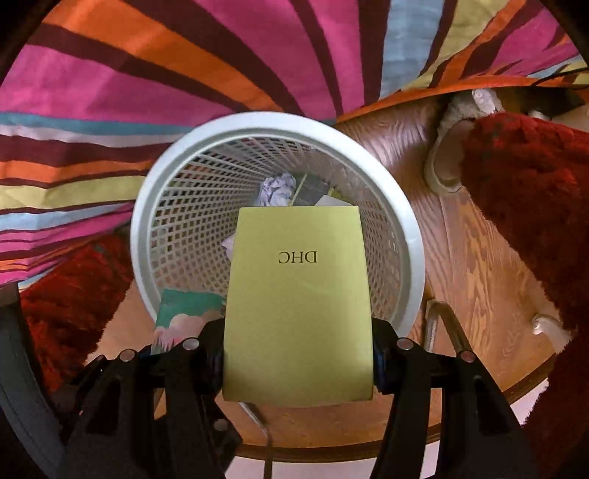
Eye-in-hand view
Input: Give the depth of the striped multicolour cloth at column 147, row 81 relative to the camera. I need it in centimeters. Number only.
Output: 5.8
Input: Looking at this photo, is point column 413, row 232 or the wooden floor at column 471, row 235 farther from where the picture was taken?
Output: wooden floor at column 471, row 235
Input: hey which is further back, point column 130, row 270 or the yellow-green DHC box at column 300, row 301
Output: point column 130, row 270
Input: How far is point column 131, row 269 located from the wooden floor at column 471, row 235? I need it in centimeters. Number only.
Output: 59.1
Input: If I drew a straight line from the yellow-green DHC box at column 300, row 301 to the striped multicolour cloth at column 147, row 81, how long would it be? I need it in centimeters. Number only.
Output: 10.8
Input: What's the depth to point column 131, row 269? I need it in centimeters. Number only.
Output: 29.0
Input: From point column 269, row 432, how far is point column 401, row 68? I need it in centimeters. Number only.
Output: 89.5
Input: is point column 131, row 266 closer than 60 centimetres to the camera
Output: Yes.
